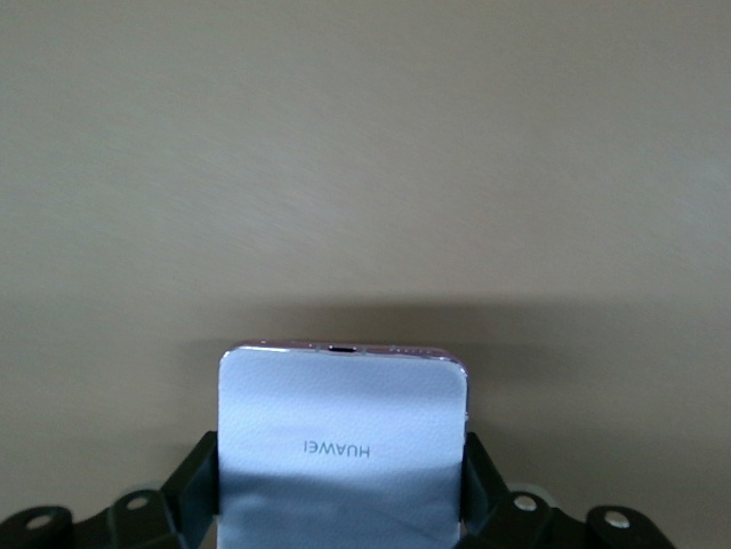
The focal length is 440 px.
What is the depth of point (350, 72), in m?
0.16
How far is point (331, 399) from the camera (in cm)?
12.7
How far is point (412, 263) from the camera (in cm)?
16.5
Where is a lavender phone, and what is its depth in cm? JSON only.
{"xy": [340, 437], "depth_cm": 12.8}
